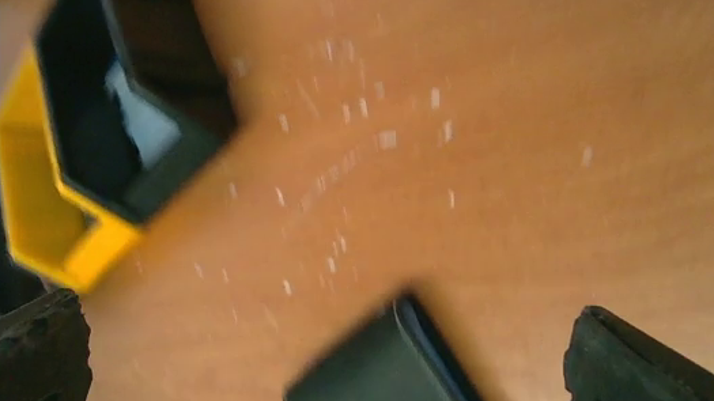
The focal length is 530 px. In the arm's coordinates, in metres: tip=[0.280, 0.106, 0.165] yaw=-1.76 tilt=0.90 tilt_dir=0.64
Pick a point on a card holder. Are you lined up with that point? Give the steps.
Card holder: at (389, 400)
Going straight down, the gripper lands at: (606, 240)
Gap right in the picture ≈ -0.092 m
Gap up in the picture ≈ -0.081 m
Picture right, in the arm's axes = (cos(yaw), sin(yaw)) = (cos(-1.76), sin(-1.76)) = (-0.188, -0.982)
Picture up, in the arm's axes = (-sin(yaw), cos(yaw)) = (0.982, -0.188)
Move = gap right × picture right + gap up × picture up = -0.092 × (-0.188, -0.982) + (-0.081) × (0.982, -0.188) = (-0.062, 0.106) m
Goal = tip + move = (0.280, 0.106) + (-0.062, 0.106) = (0.218, 0.212) m
Distance to move = √((-0.062)² + 0.106²) = 0.123 m
Lined up (within 0.02 m)? 0.123 ≥ 0.02, so no
